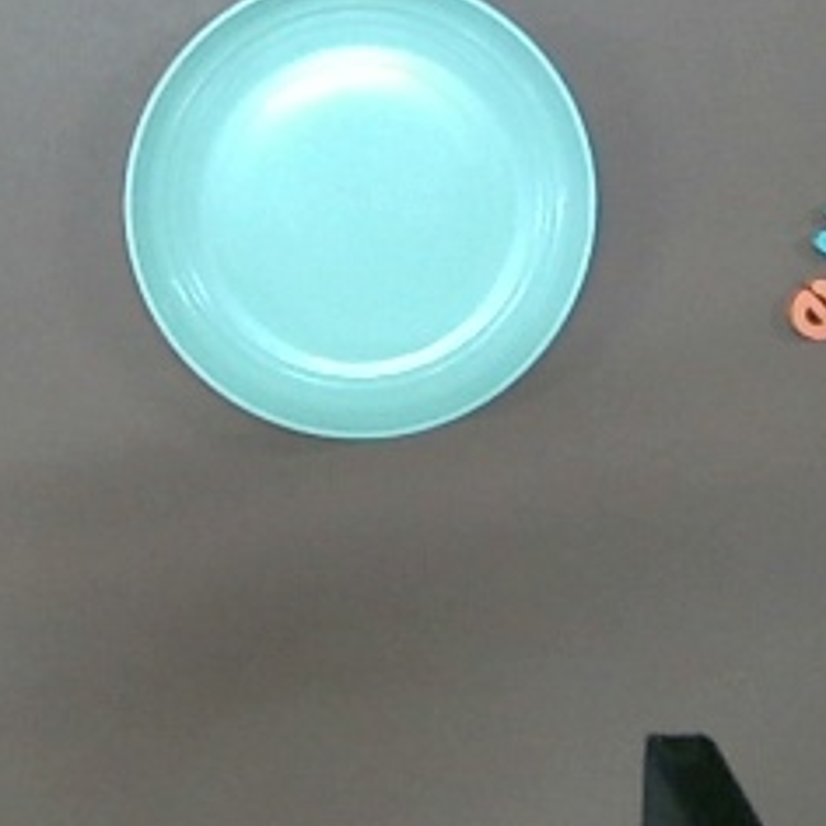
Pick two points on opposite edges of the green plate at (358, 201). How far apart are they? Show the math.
Actual span ≈ 19.8 cm
Edge pixels: (124, 204), (596, 204)
Span in the image = 596 − 124 = 472 px
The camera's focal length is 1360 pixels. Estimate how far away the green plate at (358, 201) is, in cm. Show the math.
Depth = focal length × actual span / span in the image = 1360 × 19.8 / 472 = 57.1 cm
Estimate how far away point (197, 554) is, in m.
0.61
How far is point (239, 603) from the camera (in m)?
0.61
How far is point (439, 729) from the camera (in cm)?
61.9
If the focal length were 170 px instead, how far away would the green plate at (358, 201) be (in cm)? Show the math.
Depth = focal length × actual span / span in the image = 170 × 19.8 / 472 = 7.1 cm
